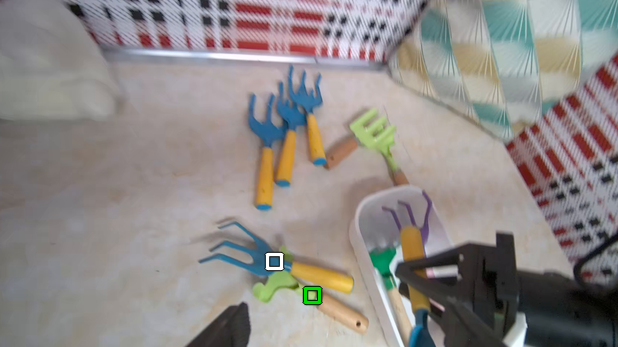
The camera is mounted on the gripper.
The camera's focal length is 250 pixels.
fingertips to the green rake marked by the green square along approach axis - 19.1 cm
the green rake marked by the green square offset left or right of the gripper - left by 4.7 cm
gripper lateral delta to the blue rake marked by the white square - left by 10.0 cm
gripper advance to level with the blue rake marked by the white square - 20.1 cm
